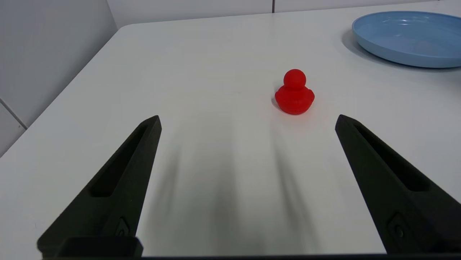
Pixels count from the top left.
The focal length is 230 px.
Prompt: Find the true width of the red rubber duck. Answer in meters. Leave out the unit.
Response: 0.04

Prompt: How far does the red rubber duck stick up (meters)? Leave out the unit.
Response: 0.04

